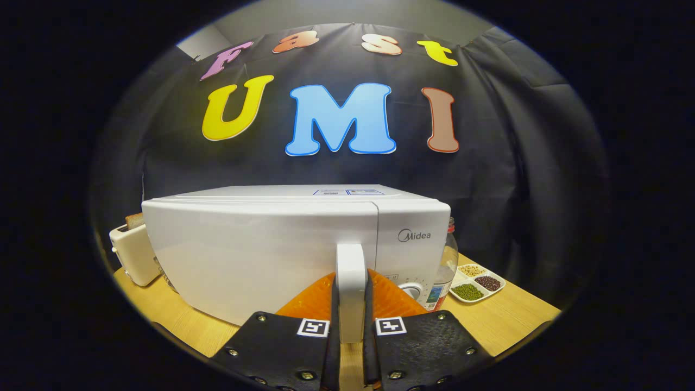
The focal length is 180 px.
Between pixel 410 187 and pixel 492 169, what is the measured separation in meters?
0.370

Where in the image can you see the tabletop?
[504, 320]

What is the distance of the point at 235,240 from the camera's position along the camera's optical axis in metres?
0.127

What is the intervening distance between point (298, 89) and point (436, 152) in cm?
51.4

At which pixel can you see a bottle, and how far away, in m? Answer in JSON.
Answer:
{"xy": [444, 269], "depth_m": 0.190}

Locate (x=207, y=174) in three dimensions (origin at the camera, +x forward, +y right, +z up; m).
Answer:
(0.457, -0.502, 0.111)

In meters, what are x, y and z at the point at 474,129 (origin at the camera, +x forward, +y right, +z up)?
(0.510, 0.472, 0.323)

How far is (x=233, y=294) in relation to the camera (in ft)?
0.443

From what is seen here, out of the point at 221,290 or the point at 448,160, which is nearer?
the point at 221,290

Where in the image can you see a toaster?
[132, 252]

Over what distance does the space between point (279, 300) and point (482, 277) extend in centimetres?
43.3

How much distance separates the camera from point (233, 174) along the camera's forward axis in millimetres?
472

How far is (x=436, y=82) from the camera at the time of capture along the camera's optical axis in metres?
0.478

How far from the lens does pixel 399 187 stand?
52.6 cm

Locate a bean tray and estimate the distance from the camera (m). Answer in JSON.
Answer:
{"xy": [478, 282], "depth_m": 0.295}

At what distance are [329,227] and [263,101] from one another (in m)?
0.584

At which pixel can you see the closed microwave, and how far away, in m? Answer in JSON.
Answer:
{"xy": [282, 250], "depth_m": 0.132}

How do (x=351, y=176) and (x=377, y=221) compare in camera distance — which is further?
(x=351, y=176)

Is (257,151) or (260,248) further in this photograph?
(257,151)

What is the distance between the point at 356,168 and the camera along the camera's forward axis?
0.500m

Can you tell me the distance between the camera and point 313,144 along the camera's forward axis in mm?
478

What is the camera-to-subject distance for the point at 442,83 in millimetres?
481
